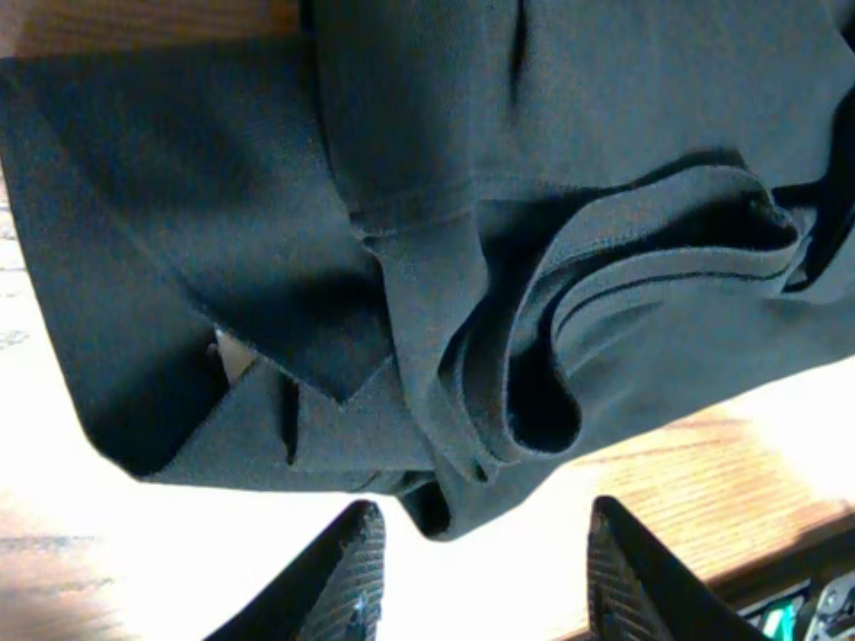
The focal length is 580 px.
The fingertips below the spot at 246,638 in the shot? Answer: no
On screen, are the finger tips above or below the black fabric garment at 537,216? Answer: below
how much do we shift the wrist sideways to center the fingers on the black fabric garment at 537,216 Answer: right: 2.1cm
